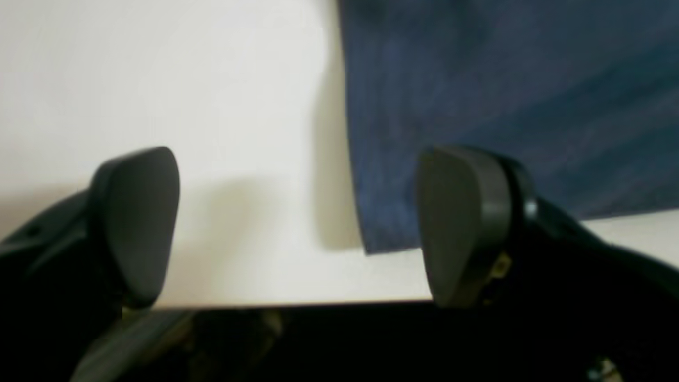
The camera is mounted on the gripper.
Pixel x=573, y=57 is at a depth of 17.0 centimetres.
The depth of pixel x=361, y=12 is 19.0 centimetres.
Taking depth into account, pixel x=573, y=57 and pixel x=623, y=214 are 7.0 centimetres apart.
Given pixel x=21, y=48 and pixel x=607, y=130, the farther one from the lens is pixel x=21, y=48.
In this image, the depth of pixel x=623, y=214 is roughly 17.0 centimetres.
The direct distance between pixel x=607, y=130 and pixel x=21, y=48 works out to 35.6 centimetres.
